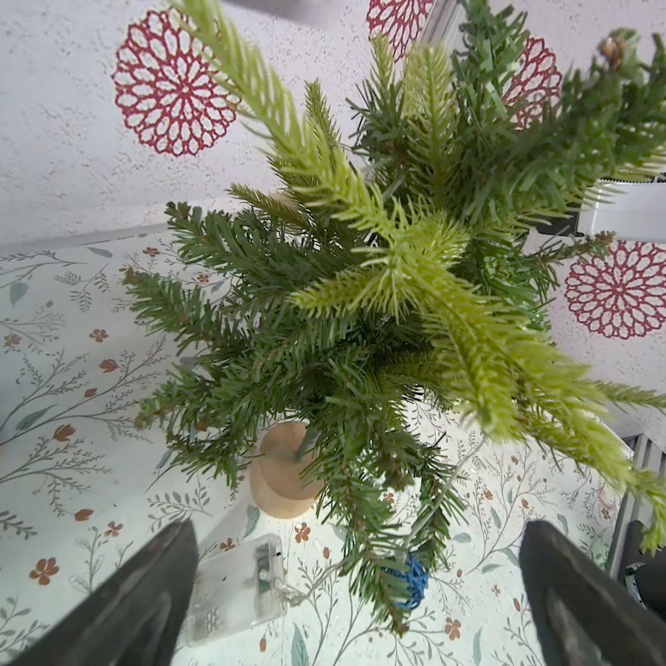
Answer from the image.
Q: Should the gripper move down or up in the image to stay away from the battery box located at (235, 582)?
A: up
Q: Across the image, toward the battery box located at (235, 582), which way does the blue ball located at (410, 576) need to go? Left or right?
A: left
Q: To reach the blue ball located at (410, 576), which is stationary, would the battery box located at (235, 582) move closer to the camera or farther from the camera?
A: closer
